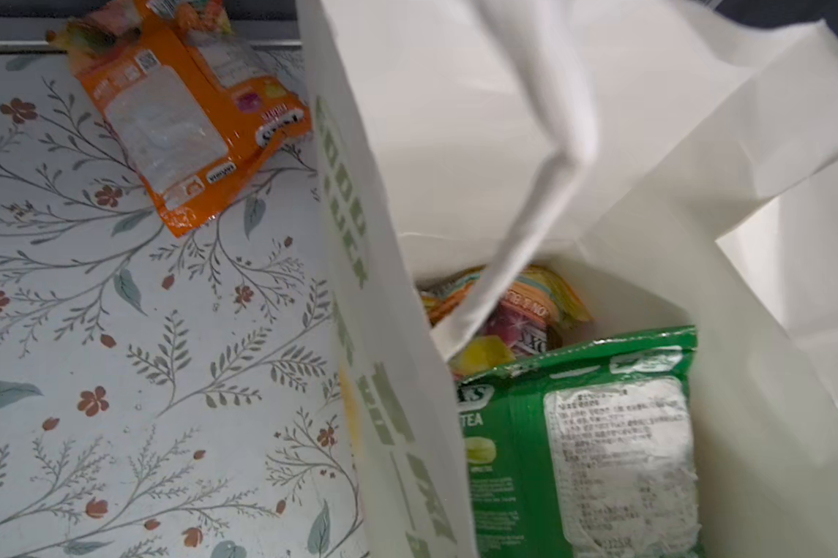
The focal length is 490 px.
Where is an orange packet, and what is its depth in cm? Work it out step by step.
Location: (199, 113)
Opposite edges: (116, 134), (250, 49)
Size in the image = sqrt((250 - 116)**2 + (134 - 49)**2) = 159 px
Physical size ~ 10.8 cm
Depth = focal length * physical size / size in the image = 490 * 10.8 / 159 = 33.3 cm
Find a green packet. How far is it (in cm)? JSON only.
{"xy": [575, 421], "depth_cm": 19.9}
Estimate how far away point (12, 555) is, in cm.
27.6
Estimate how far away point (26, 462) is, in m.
0.288
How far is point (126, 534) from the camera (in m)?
0.298
